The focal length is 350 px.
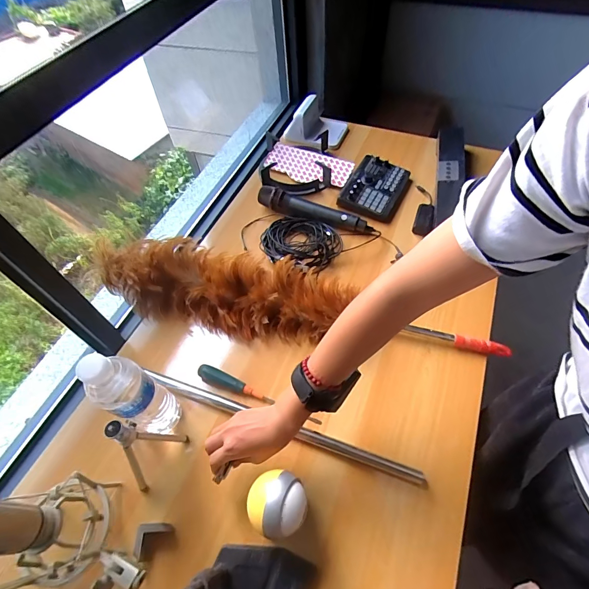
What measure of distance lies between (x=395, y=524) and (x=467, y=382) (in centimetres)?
24.6

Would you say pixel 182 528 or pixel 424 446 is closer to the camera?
pixel 182 528

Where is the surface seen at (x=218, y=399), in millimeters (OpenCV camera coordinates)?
(-123, 170, 565)

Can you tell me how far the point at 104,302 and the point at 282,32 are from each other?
0.967m

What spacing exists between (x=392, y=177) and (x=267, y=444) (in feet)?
2.184

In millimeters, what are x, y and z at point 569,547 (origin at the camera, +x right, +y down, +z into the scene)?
(303, 279, 386)

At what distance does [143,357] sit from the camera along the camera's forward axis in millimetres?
856

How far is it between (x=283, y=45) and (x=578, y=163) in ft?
3.992

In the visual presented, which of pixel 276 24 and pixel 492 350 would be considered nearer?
pixel 492 350

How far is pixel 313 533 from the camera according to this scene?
466 millimetres

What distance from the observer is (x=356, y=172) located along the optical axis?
829 mm

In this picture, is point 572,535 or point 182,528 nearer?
point 572,535

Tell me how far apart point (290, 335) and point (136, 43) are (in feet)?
1.967

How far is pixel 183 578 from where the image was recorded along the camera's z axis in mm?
448

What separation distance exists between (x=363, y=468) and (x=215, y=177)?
0.963 meters

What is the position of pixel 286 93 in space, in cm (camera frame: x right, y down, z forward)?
(-2.9, -75.5, 131.5)

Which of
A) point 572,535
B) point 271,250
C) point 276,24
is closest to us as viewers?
point 572,535

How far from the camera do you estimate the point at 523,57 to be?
4.486ft

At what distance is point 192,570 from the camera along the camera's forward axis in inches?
17.84

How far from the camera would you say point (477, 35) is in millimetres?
1373

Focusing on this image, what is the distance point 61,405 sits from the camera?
2.238ft

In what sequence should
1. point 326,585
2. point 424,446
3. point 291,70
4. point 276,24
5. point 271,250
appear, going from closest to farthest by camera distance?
point 326,585
point 424,446
point 271,250
point 276,24
point 291,70

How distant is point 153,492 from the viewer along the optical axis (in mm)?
504
